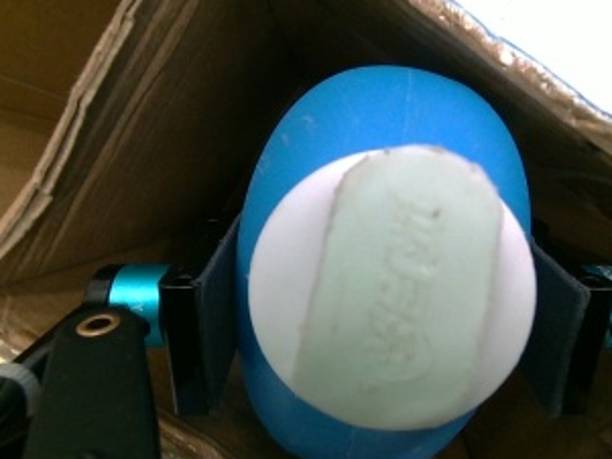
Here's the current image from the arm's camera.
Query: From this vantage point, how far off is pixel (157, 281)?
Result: 8.3 centimetres.
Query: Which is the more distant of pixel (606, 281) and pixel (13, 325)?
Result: Pixel (13, 325).
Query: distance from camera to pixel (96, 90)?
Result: 8.3 centimetres.
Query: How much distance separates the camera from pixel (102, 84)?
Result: 8.4 centimetres.
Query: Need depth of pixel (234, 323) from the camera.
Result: 9.5 centimetres.
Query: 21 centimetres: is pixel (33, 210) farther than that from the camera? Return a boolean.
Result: False
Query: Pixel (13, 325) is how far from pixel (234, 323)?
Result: 4.8 centimetres.
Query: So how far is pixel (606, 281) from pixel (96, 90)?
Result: 10.0 centimetres.
